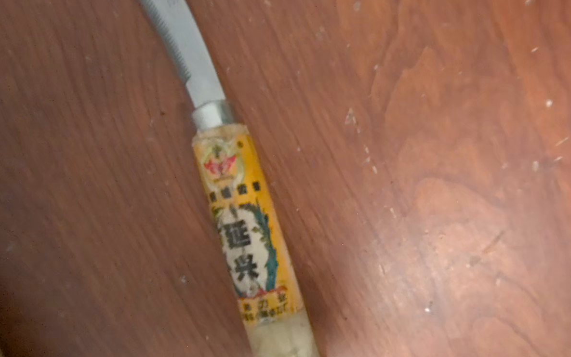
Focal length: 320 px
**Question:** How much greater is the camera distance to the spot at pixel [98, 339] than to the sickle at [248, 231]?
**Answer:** 1.1 inches

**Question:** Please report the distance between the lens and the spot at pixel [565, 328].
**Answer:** 4.9 inches

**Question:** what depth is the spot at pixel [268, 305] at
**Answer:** 4.4 inches

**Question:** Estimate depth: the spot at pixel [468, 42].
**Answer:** 5.0 inches

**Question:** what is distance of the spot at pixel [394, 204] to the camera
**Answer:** 5.1 inches

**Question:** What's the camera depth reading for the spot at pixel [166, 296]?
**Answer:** 5.4 inches

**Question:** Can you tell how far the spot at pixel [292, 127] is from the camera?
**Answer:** 5.2 inches

